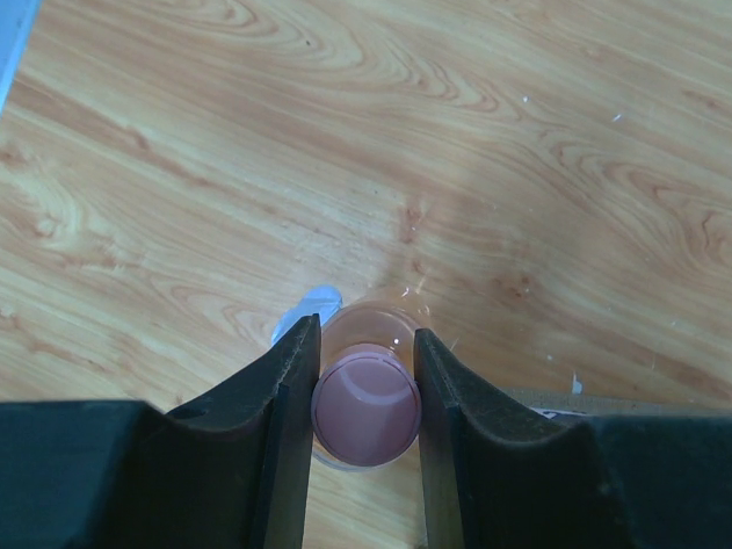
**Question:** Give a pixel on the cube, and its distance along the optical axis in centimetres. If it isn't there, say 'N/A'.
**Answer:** N/A

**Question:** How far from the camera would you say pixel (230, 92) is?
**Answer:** 33.3 centimetres

